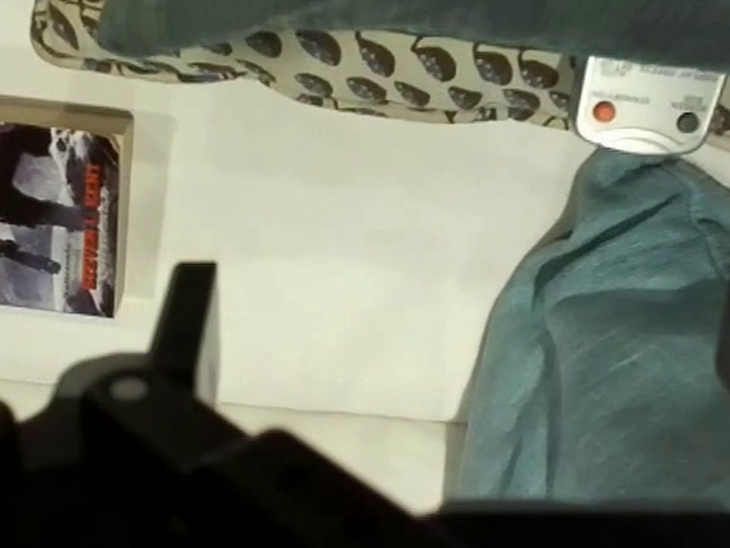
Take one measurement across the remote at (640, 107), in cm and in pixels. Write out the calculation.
True size ≈ 4.5 cm
Edges: (578, 100), (711, 116)
Apparent size = √((711 − 578)² + (116 − 100)²) = 134 px
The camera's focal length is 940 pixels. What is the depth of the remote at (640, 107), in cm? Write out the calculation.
Depth = focal length × true size ÷ apparent size = 940 × 4.5 ÷ 134 = 31.6 cm
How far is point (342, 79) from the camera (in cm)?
36.1
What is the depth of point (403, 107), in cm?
37.4
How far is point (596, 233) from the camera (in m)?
0.478
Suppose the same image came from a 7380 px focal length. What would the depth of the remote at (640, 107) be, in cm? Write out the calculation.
Depth = focal length × true size ÷ apparent size = 7380 × 4.5 ÷ 134 = 247.8 cm
